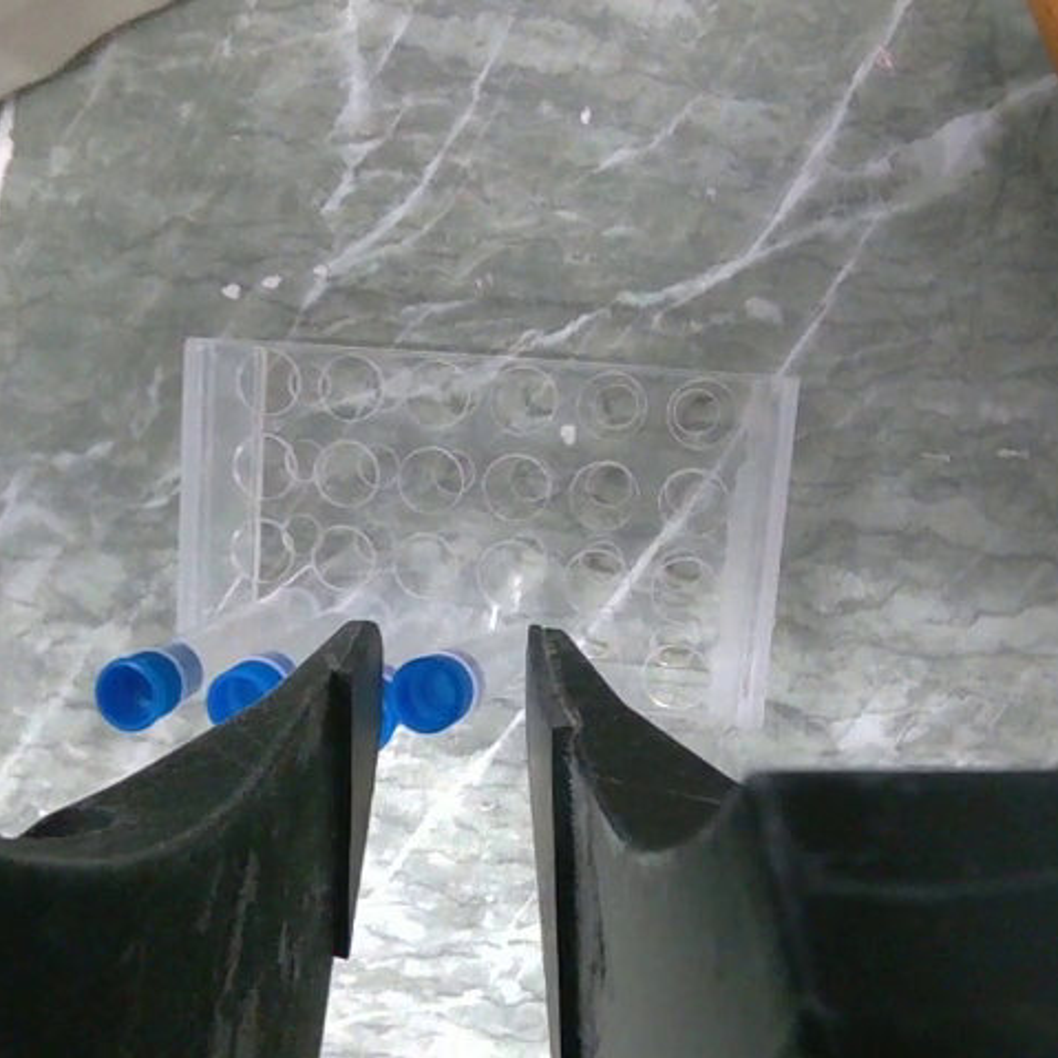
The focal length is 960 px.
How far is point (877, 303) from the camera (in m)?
0.222
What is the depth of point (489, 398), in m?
0.238
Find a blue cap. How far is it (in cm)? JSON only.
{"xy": [144, 683], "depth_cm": 16.8}
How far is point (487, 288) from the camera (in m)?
0.235
